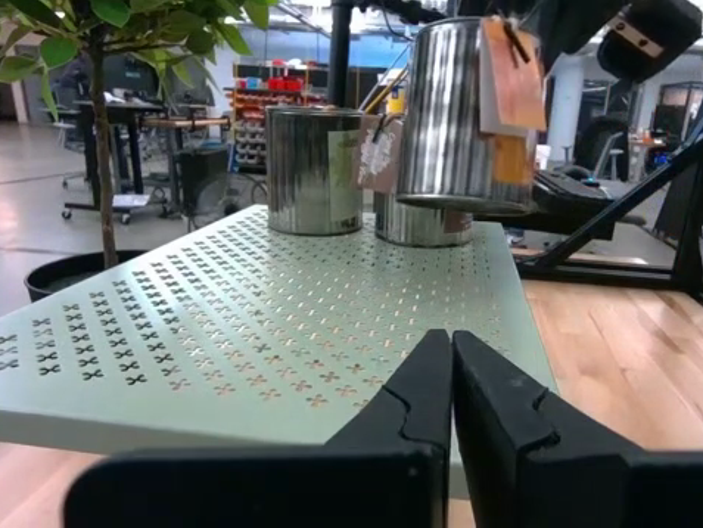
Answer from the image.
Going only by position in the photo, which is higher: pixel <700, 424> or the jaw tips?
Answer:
the jaw tips
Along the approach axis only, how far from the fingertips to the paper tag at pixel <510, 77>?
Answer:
15.6 cm
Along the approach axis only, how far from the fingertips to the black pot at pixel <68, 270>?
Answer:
29.8 cm
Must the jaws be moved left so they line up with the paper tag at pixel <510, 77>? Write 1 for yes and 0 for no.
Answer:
0
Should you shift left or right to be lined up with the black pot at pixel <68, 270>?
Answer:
left
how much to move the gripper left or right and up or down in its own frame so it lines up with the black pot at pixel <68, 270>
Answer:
left 31.7 cm, down 9.1 cm
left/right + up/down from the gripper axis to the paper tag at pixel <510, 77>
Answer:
right 3.9 cm, up 6.3 cm
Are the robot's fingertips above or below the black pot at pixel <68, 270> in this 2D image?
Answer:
below
